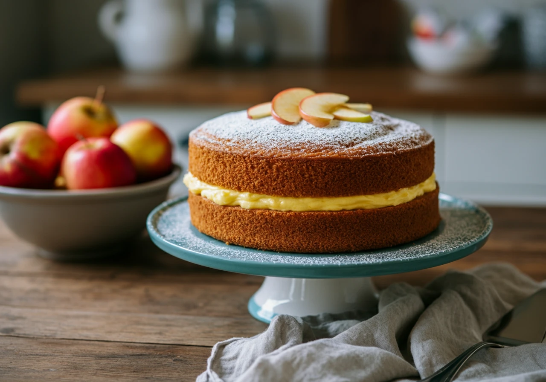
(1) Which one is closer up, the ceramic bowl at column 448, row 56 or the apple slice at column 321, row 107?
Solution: The apple slice
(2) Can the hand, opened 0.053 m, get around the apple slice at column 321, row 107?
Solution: Yes
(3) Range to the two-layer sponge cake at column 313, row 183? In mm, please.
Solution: 771 mm
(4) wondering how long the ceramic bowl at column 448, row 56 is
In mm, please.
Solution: 144 mm
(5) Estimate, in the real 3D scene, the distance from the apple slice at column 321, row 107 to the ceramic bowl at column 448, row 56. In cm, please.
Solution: 91.4 cm
